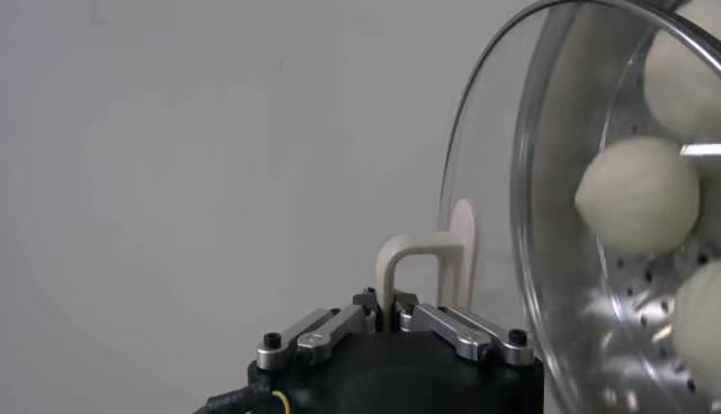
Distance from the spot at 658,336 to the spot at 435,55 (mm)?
Looks like 367 millimetres.
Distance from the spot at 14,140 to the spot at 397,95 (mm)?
Looks like 511 millimetres.
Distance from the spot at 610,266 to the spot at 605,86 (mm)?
Looks like 138 millimetres.
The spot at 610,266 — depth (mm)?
Somewhere near 288 millimetres.
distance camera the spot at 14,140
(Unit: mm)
Close to 489 millimetres.
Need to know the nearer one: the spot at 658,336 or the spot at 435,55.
the spot at 658,336
